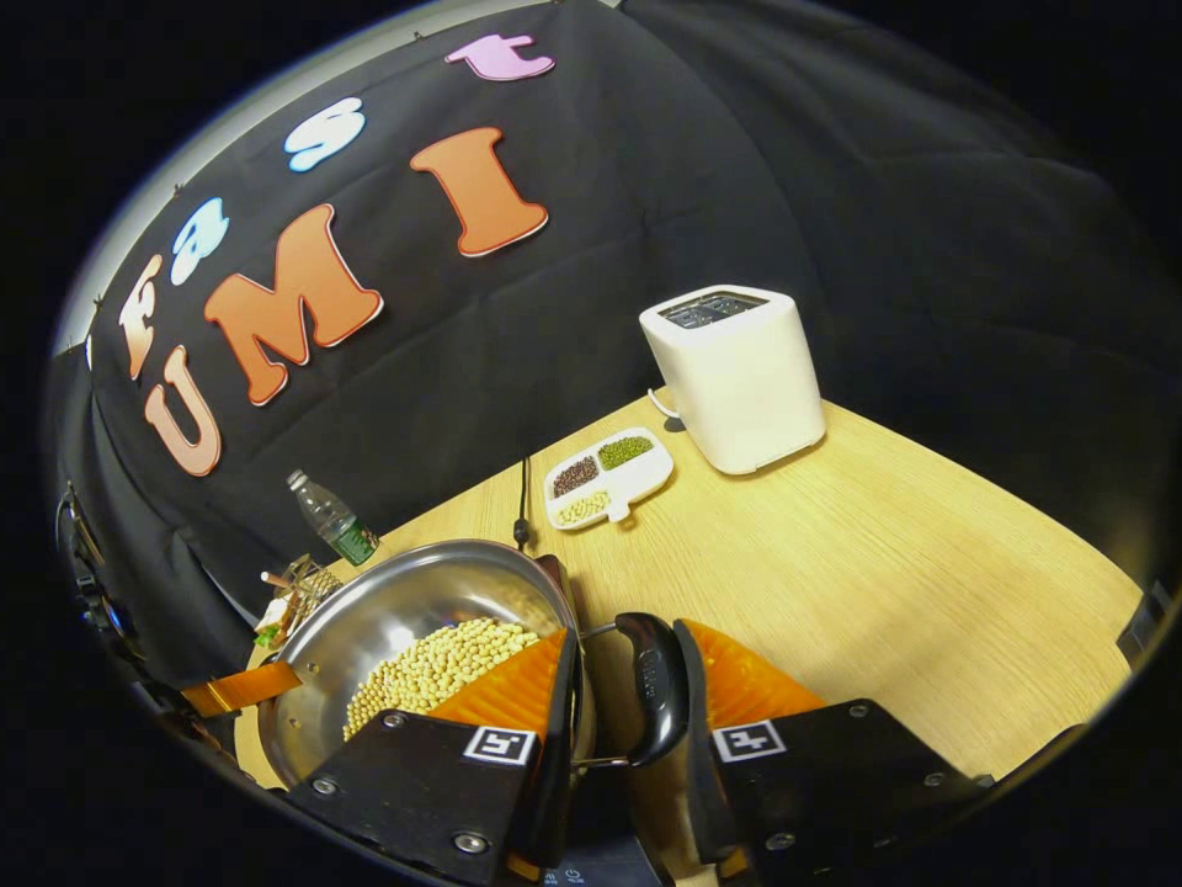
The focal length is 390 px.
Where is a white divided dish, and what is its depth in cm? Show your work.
Position in the image: (635, 478)
Opposite edges: (547, 512), (667, 452)
Apparent size = sqrt((667 - 547)^2 + (512 - 452)^2) = 134 px
Real size: about 15.4 cm
Distance from the camera = focal length * real size / apparent size = 390 * 15.4 / 134 = 44.8 cm
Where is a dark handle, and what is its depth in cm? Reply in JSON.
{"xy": [658, 651], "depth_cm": 11.3}
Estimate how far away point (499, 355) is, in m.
0.618
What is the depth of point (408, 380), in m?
0.592
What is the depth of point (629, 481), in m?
0.411
